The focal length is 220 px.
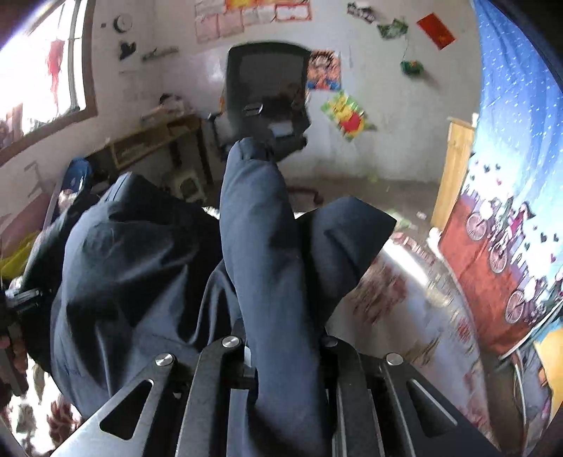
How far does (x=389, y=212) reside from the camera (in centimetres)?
132.0

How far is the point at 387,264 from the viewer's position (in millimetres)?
319

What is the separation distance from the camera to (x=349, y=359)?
6.7 centimetres

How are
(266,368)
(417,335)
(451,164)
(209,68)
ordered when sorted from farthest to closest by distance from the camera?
(209,68) → (451,164) → (417,335) → (266,368)

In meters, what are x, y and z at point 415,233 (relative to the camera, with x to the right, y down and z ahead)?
(0.838, -0.066, 1.131)

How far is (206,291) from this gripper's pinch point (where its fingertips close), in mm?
52

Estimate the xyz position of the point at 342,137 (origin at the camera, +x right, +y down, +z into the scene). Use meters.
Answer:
(0.528, -0.869, 1.567)

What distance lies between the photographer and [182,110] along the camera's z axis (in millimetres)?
1377

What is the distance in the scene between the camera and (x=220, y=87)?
1.36 m

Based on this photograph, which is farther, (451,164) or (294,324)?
(451,164)

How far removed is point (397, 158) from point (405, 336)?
1.86m

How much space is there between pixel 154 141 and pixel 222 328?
131.6cm

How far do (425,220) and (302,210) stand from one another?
2.836ft

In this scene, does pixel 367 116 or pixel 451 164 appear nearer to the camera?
pixel 451 164

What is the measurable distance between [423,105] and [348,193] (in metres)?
1.09

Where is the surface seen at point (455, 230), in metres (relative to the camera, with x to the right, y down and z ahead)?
(0.716, -0.055, 0.651)

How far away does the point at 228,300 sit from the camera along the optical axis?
0.14 metres

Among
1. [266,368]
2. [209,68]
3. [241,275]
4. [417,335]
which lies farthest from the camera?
[209,68]

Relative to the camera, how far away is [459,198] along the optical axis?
1.989 ft

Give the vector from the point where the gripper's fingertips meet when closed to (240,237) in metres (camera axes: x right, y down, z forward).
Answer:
(-0.018, -0.039, -0.034)

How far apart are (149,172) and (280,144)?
1.15m

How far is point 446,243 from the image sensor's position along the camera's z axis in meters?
0.71

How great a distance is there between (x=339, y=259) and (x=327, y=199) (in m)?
1.48

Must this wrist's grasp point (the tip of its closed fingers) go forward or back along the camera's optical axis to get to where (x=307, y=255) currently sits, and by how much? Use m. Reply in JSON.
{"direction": "back", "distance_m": 0.033}

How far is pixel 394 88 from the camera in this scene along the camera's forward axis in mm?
1205

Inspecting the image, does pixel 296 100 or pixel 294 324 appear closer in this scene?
pixel 294 324

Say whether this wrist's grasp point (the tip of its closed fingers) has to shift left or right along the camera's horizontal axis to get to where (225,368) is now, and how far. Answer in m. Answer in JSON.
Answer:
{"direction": "left", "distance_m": 0.019}
